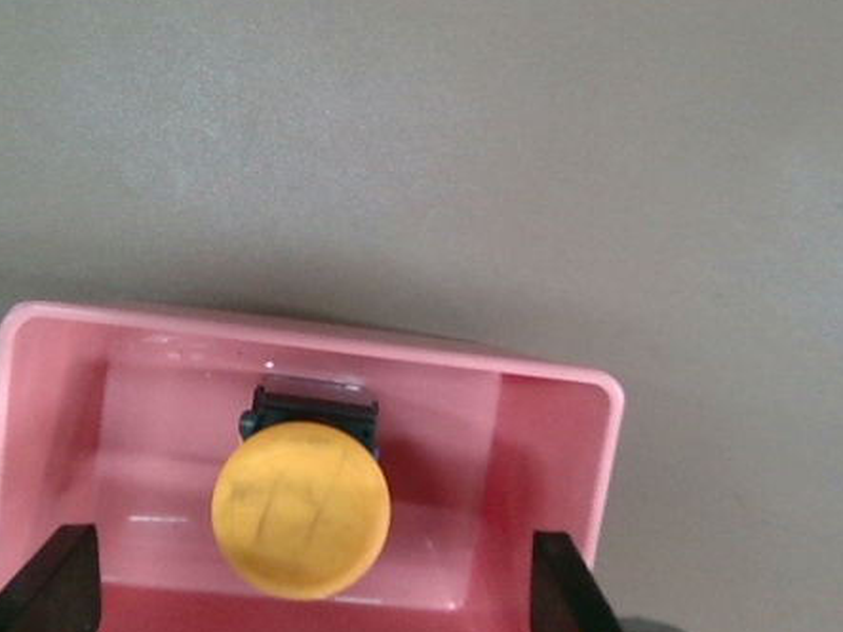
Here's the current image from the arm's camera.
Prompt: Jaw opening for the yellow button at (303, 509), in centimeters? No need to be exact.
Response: Maybe 4 cm.

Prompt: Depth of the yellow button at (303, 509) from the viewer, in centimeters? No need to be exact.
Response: Depth: 16 cm.

